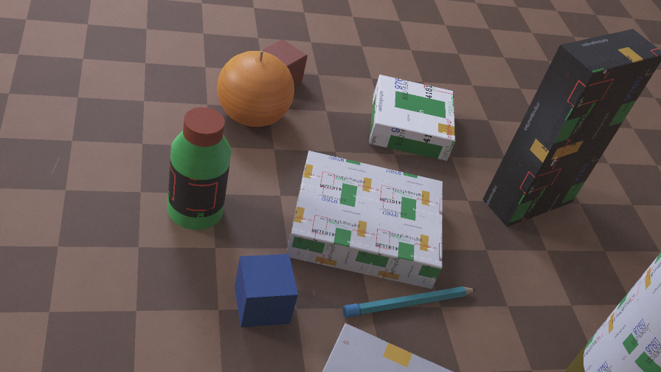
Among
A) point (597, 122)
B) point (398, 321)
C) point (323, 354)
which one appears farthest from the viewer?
point (597, 122)

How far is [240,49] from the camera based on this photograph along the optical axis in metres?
0.780

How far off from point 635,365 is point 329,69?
0.445m

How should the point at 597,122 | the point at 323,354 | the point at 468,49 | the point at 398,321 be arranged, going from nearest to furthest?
the point at 323,354, the point at 398,321, the point at 597,122, the point at 468,49

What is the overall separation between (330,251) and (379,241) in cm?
4.1

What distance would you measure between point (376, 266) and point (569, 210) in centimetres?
22.9

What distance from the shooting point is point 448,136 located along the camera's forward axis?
27.57 inches

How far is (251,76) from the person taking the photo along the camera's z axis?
2.131 feet

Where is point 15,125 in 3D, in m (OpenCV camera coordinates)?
(-0.276, -0.053, 0.636)

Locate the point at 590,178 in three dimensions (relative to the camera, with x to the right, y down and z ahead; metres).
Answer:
(0.266, -0.007, 0.743)

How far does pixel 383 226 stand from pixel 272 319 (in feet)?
0.402

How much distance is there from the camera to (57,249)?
0.554 meters

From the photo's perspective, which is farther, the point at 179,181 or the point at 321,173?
the point at 321,173

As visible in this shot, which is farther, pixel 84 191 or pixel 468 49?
pixel 468 49

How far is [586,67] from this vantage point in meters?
0.549

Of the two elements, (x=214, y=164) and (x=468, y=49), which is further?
(x=468, y=49)

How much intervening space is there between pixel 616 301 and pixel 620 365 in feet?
0.521

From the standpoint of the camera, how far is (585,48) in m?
0.567

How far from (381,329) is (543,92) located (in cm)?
23.1

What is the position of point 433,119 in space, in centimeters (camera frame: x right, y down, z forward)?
(10.1, -6.6, 71.5)

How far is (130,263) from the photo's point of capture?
21.98 inches

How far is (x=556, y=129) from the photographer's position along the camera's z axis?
58.9 centimetres

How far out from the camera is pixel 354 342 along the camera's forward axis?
19.89 inches
